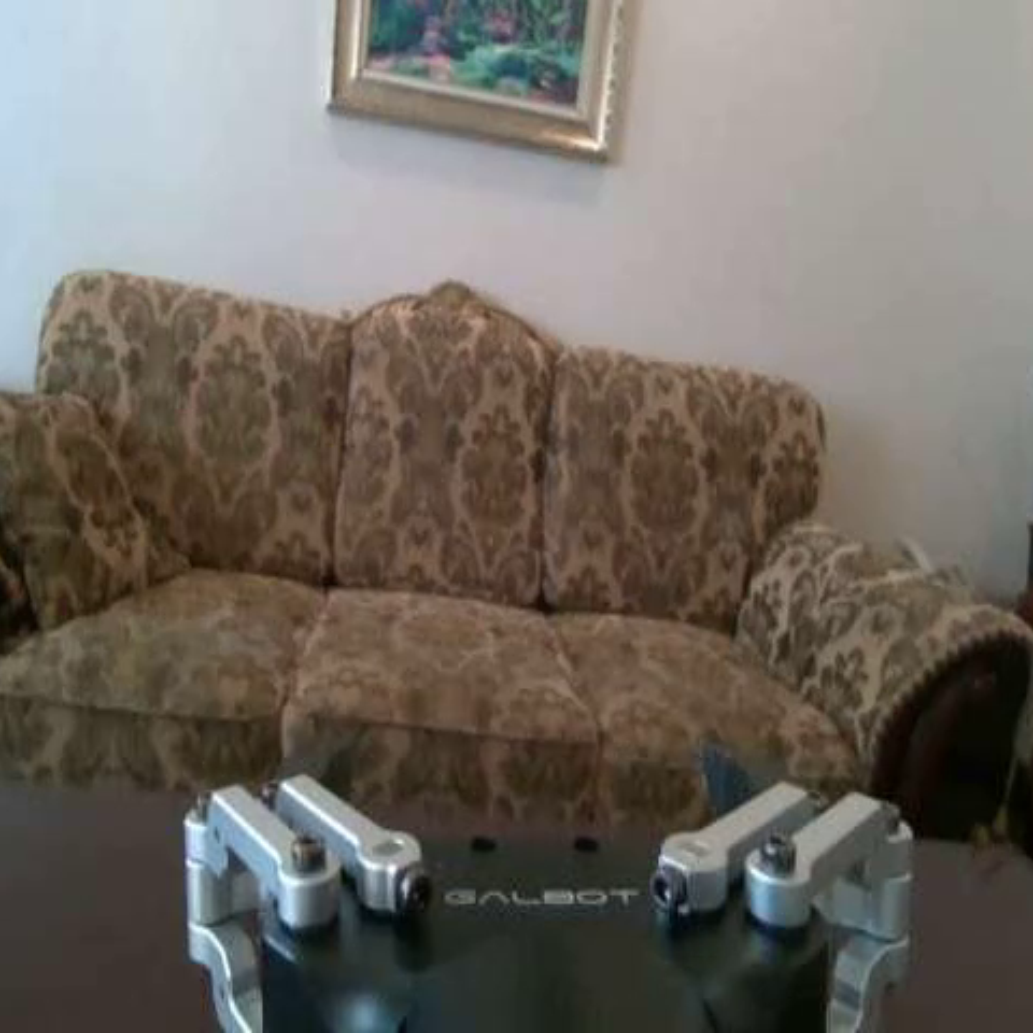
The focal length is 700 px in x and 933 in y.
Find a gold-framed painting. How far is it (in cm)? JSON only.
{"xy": [526, 74], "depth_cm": 193.8}
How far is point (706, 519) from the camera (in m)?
1.79
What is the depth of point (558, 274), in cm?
202.5
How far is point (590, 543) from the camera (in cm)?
176.8
